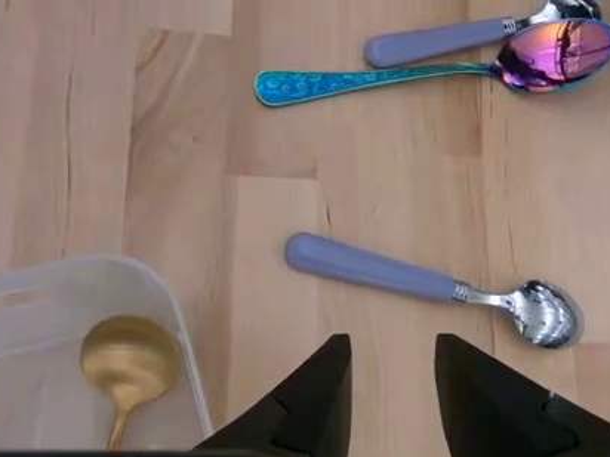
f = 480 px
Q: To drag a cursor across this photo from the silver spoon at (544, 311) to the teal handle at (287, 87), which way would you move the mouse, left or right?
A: left
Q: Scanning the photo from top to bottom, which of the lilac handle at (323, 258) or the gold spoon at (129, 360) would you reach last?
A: the gold spoon
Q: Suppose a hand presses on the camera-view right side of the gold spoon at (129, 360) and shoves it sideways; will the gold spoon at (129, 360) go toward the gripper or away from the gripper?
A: away from the gripper
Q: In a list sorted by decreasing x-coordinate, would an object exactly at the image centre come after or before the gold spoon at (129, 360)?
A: before
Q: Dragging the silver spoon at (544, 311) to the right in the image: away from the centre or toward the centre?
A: away from the centre
